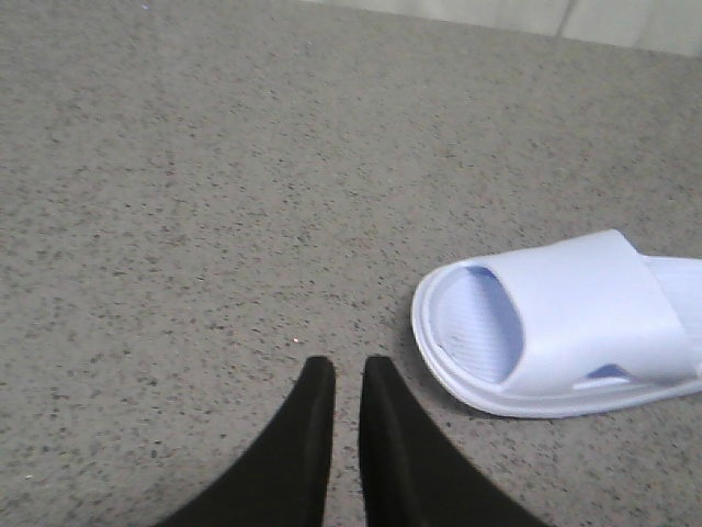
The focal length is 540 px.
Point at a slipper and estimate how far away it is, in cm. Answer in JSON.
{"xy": [576, 326], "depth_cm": 26.4}
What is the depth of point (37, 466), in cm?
22.9
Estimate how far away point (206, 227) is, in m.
0.331
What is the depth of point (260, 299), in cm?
30.2
